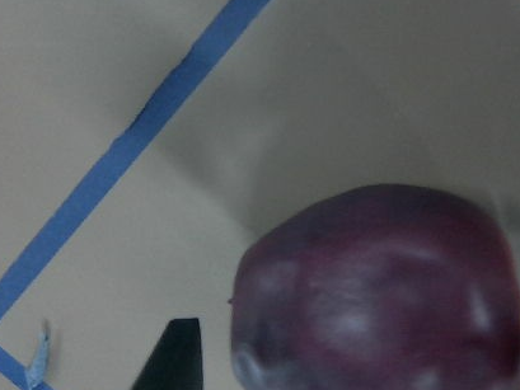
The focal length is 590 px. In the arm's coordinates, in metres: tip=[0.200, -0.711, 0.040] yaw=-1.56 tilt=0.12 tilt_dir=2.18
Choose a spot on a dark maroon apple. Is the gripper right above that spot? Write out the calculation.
Dark maroon apple: at (376, 305)
Where the gripper would land: (377, 317)
Offset right in the image ≈ 0.000 m
Offset up in the image ≈ 0.002 m
Image right, in the arm's axes = (cos(yaw), sin(yaw)) = (cos(-1.56), sin(-1.56)) = (0.011, -1.000)
Image up, in the arm's axes = (-sin(yaw), cos(yaw)) = (1.000, 0.011)
Move = offset right × image right + offset up × image up = 0.000 × (0.011, -1.000) + 0.002 × (1.000, 0.011) = (0.002, 0.000) m
Target = tip + move = (0.200, -0.711) + (0.002, 0.000) = (0.202, -0.711) m
Length of the move = √(0.002² + 0.000²) = 0.002 m
Lined up (within 0.02 m)? 0.002 < 0.02, so yes
